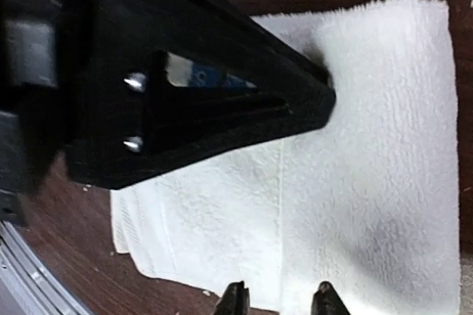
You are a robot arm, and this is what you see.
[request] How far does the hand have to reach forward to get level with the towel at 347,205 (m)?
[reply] About 0.031 metres
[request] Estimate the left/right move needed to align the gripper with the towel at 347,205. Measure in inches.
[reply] Right: 0.9 inches
